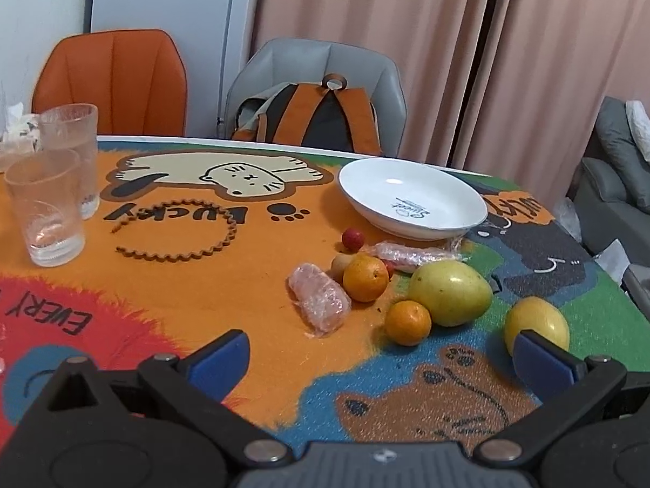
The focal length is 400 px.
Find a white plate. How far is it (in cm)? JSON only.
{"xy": [410, 200], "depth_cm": 58.8}
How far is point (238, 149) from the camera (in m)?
0.640
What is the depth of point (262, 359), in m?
0.298
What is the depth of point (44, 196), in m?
0.272
